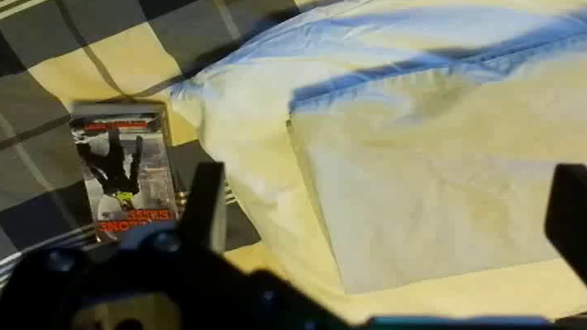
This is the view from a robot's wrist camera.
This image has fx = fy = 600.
distance from camera to the spot at column 333, row 119:
0.60 m
range the spot at column 333, row 119 to the spot at column 398, row 7:
0.13 m
the spot at column 485, row 266 distance from the spot at column 580, row 100:
0.22 m
camera-to-spot at column 159, row 67 distance:
0.66 m
the spot at column 535, row 205 z-depth:
0.63 m
